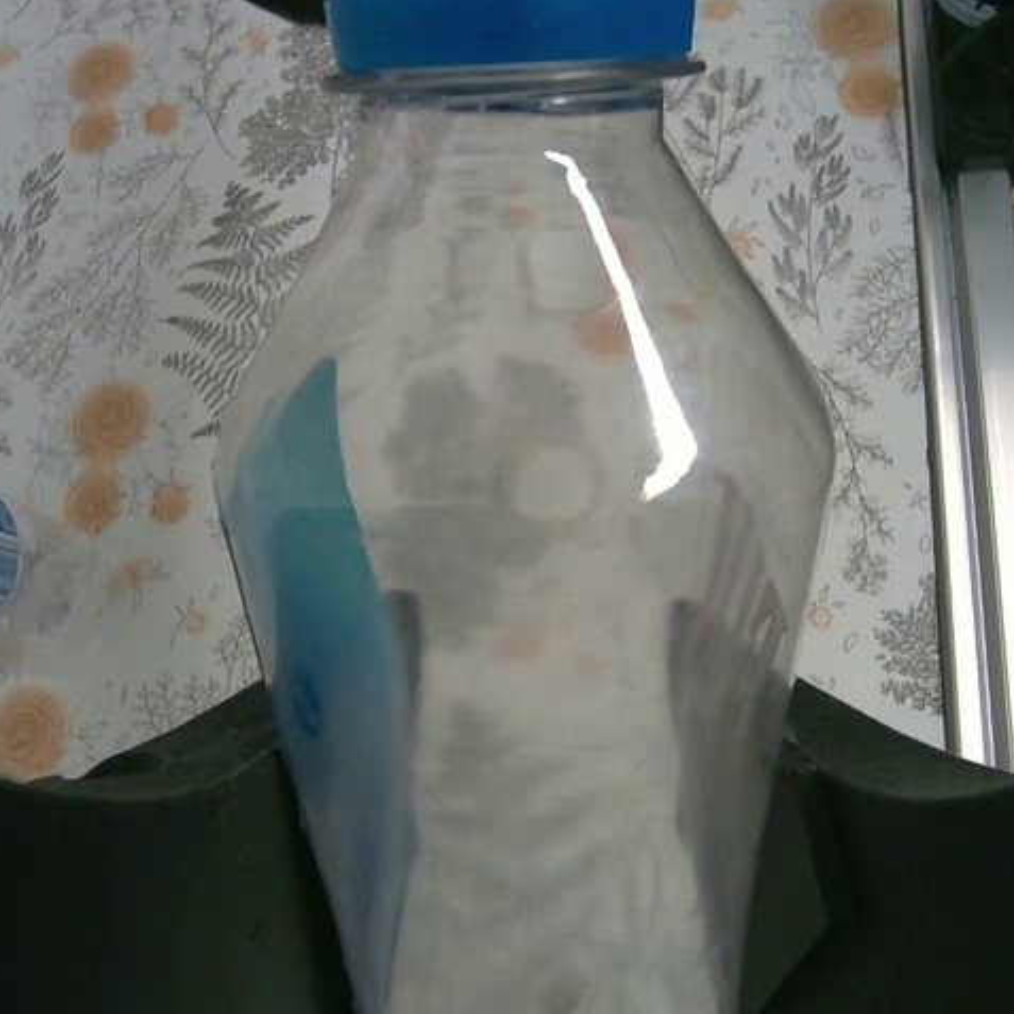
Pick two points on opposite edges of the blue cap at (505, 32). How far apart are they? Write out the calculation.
Physical span ≈ 2.7 cm
Opposite edges: (332, 32), (691, 32)
Span in pixels = 691 - 332 = 359 px
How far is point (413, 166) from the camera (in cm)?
6.3
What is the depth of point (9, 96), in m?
0.467
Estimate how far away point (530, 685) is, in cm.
6.5
